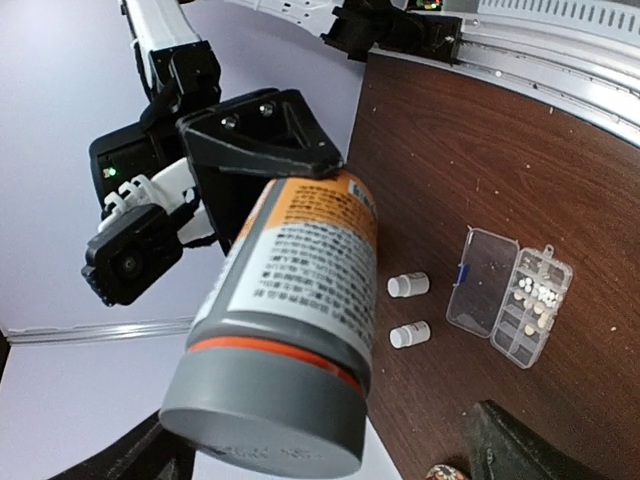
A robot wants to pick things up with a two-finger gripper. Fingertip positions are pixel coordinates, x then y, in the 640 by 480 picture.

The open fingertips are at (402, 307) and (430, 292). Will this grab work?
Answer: No

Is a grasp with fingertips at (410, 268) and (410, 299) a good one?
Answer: Yes

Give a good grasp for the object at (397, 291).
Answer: [[408, 268], [413, 301]]

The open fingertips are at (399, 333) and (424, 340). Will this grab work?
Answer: Yes

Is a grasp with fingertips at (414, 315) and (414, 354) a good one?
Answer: Yes

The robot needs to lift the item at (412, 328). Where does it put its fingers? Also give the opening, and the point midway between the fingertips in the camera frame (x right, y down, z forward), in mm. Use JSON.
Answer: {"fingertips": [[399, 324], [424, 344]], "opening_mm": 66, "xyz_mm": [128, 131, 502]}

